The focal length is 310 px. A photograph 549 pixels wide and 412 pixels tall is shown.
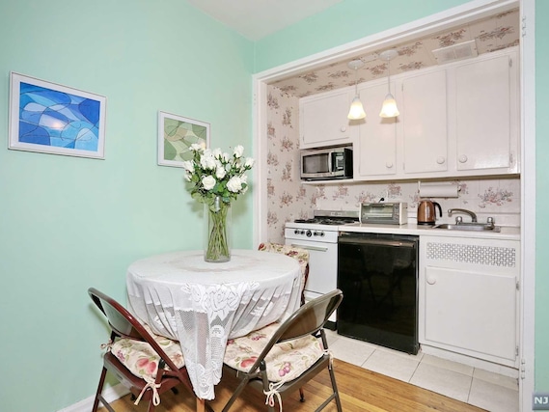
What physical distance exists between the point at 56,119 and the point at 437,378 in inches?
110

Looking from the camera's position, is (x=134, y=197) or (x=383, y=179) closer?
(x=134, y=197)

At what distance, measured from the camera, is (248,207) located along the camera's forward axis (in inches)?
106

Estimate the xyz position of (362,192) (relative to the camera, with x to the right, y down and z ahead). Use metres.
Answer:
(0.96, -0.15, 3.39)

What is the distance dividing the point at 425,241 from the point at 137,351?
211 cm

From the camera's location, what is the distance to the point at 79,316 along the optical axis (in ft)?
5.43

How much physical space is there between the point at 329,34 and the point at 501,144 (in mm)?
1559

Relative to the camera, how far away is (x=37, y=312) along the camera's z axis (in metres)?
1.50

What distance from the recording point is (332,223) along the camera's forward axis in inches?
119

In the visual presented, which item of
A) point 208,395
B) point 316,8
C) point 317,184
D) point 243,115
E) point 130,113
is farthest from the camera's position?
point 317,184

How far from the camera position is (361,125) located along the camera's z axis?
305 cm

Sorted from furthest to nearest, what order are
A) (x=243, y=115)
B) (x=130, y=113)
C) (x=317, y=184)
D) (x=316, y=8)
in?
(x=317, y=184) → (x=243, y=115) → (x=316, y=8) → (x=130, y=113)

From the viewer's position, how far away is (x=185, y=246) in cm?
219

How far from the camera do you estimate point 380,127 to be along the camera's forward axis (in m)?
2.94

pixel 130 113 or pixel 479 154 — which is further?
pixel 479 154

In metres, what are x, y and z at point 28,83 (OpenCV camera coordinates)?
(-1.19, -0.59, 1.45)

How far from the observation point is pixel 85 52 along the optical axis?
1665 mm

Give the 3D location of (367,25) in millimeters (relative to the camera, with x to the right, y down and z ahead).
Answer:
(630, -1231, 2104)

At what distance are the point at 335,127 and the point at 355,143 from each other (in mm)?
283

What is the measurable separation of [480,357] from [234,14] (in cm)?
311

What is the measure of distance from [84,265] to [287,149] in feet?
7.33

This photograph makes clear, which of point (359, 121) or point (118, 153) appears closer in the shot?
point (118, 153)

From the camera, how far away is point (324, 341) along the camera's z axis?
1515 millimetres
